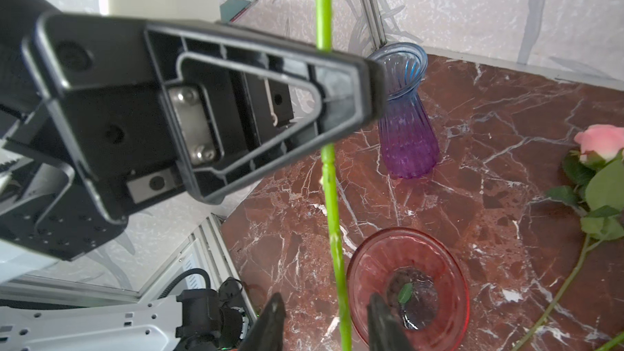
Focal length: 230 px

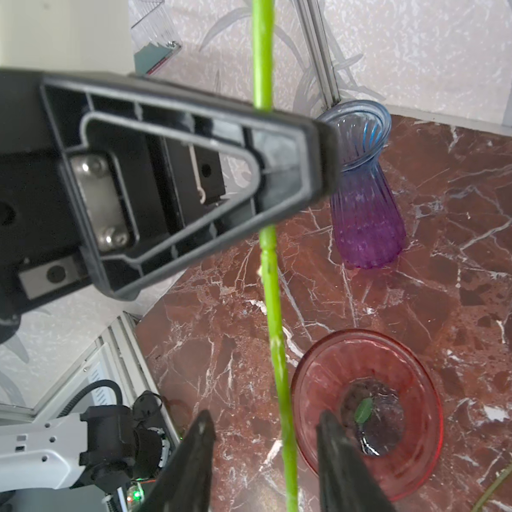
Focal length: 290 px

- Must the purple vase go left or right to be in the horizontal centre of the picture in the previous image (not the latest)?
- Left.
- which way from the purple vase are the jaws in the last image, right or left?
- Left.
